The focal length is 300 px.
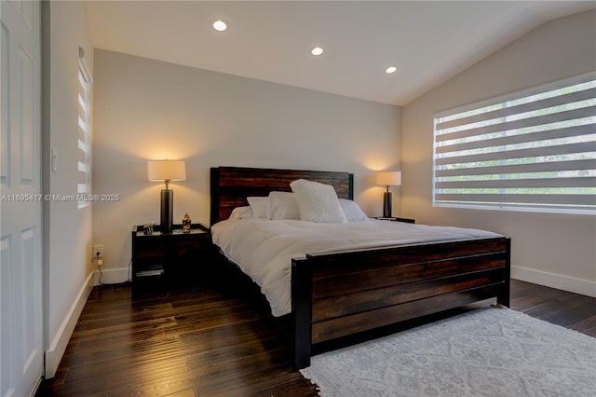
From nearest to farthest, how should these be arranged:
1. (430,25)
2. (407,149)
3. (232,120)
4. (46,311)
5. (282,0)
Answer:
(46,311)
(282,0)
(430,25)
(232,120)
(407,149)

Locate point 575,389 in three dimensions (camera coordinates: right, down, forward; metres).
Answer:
(1.44, 0.99, 1.55)

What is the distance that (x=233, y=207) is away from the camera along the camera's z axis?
3.66 meters

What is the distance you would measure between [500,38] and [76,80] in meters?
4.37

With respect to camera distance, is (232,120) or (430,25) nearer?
(430,25)

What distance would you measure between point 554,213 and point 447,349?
7.89 feet

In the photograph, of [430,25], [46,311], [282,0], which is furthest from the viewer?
[430,25]

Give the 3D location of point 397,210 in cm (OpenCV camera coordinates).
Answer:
(171, 20, 513)

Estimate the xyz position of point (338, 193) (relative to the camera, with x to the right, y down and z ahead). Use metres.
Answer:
(0.59, -0.08, 4.36)

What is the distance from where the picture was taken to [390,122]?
196 inches

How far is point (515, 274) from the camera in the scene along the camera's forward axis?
362cm

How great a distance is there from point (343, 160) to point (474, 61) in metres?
2.14

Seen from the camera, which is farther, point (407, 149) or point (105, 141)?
point (407, 149)

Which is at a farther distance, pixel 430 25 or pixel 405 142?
pixel 405 142

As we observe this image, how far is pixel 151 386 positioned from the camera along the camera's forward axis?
1.52 m

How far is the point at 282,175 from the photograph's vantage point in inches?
157

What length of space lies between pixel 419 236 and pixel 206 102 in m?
2.85

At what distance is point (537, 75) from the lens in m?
3.38

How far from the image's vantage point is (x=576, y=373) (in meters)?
1.68

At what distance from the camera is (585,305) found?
2.74 meters

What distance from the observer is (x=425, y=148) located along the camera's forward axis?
4699mm

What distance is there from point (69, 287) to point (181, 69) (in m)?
2.57

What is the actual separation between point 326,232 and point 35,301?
1797mm
